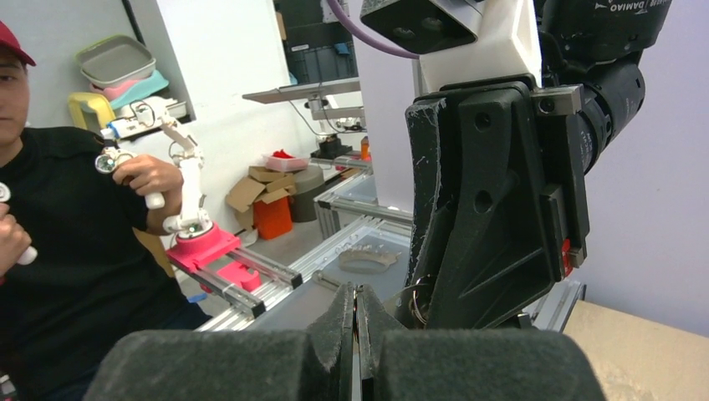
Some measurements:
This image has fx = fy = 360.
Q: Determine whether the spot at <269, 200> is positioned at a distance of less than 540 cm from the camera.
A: yes
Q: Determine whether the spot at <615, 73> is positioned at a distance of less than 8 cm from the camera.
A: no
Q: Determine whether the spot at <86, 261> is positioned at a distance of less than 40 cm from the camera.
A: no
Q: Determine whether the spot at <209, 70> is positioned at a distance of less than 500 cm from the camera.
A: yes
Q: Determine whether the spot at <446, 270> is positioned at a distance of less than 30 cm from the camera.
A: yes
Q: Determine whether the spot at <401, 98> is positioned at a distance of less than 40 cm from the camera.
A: no
